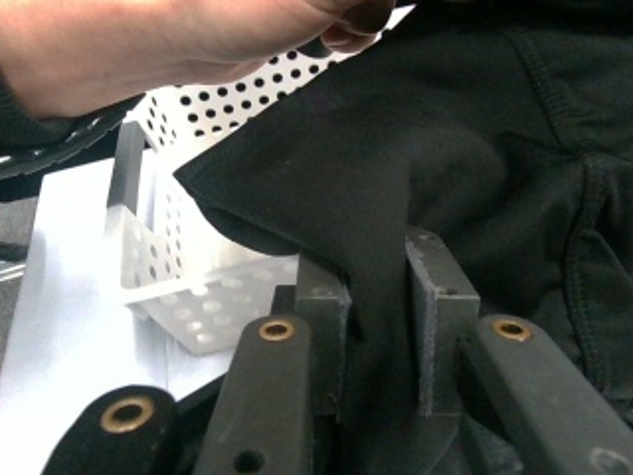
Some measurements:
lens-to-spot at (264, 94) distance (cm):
34.9
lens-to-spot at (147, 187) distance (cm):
30.7
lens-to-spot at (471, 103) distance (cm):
10.8
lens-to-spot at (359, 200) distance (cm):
8.9
